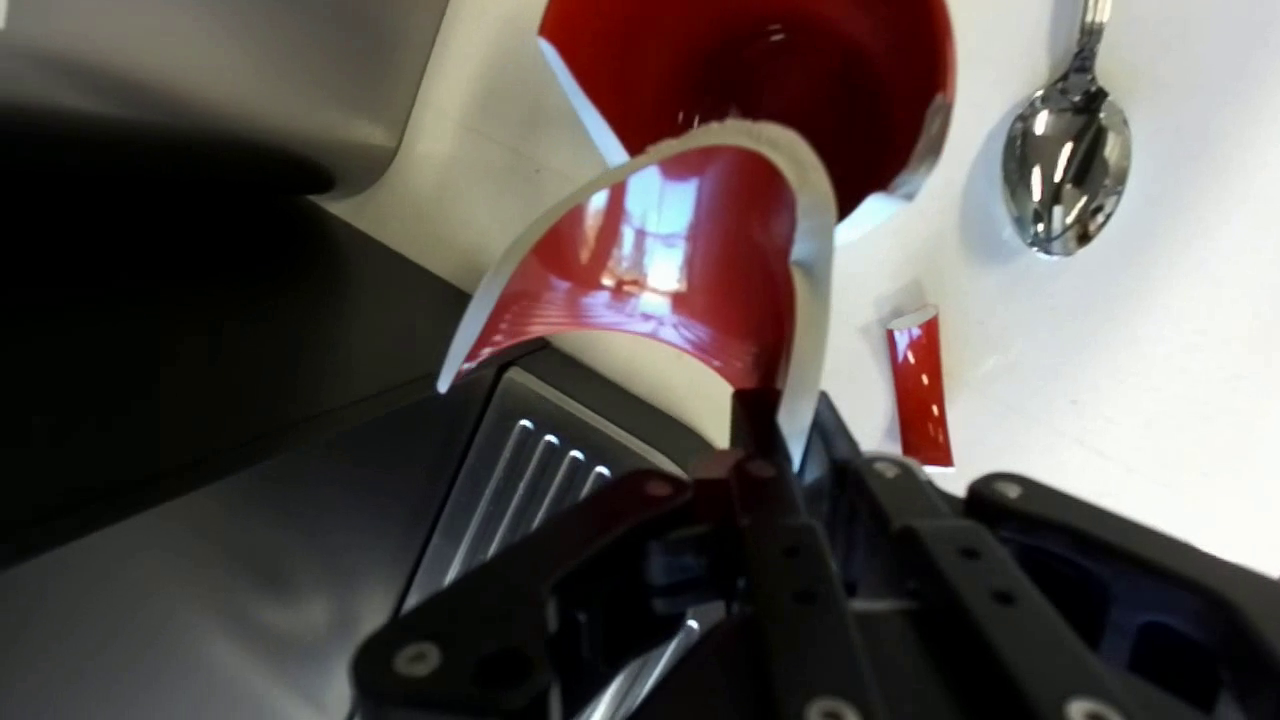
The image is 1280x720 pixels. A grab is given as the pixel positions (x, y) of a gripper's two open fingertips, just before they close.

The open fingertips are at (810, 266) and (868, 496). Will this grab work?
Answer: No

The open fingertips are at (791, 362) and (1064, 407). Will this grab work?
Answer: No

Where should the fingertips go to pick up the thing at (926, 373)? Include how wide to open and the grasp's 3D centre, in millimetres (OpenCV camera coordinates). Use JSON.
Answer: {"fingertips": [[913, 254], [927, 506]], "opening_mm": 90, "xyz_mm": [96, 7, 255]}

